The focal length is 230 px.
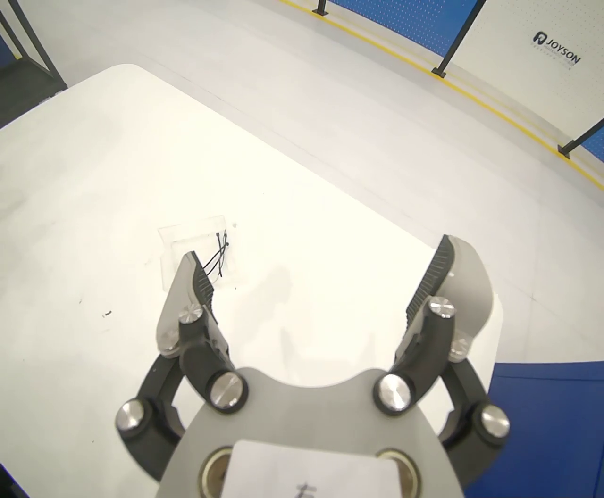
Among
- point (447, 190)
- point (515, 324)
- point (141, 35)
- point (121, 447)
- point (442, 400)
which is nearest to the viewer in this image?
point (121, 447)

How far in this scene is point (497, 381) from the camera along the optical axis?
16.06 inches

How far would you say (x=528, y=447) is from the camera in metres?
0.274

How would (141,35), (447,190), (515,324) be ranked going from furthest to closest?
(141,35)
(447,190)
(515,324)

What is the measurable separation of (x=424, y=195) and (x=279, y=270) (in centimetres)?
142.9

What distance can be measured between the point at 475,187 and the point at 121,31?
3198 millimetres

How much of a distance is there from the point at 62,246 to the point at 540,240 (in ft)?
7.579

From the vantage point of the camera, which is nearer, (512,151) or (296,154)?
(296,154)

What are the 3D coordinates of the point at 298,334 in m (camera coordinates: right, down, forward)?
(-0.009, 0.137, 0.321)

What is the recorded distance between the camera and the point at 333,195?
436 mm

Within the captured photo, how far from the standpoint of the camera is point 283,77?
178.4 centimetres

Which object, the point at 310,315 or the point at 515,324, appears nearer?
the point at 310,315

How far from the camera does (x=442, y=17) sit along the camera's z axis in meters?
1.850

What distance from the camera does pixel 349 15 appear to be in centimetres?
225.9

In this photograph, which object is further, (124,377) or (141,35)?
(141,35)

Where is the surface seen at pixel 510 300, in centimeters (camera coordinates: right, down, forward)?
(117.0, 35.3, 122.9)

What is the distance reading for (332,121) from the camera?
1.647 meters

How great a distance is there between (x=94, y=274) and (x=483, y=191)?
2.070m

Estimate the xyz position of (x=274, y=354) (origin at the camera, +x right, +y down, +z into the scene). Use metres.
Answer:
(-0.041, 0.159, 0.304)

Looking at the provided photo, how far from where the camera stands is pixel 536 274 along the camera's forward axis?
1341mm

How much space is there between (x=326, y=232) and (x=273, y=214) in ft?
0.323

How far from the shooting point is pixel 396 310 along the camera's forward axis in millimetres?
358

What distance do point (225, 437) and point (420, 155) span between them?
1920mm
